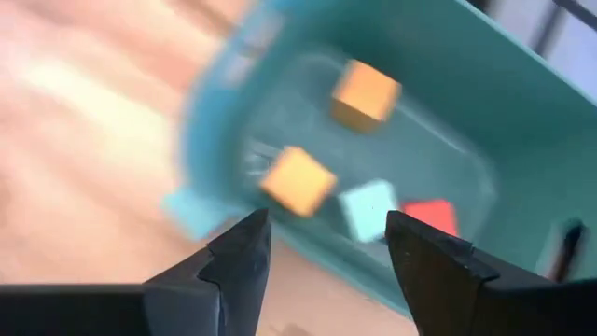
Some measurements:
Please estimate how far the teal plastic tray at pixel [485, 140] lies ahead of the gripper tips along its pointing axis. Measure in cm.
Looks like 10.4 centimetres.
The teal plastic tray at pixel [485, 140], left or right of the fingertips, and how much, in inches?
From here, 4.5 inches to the right.
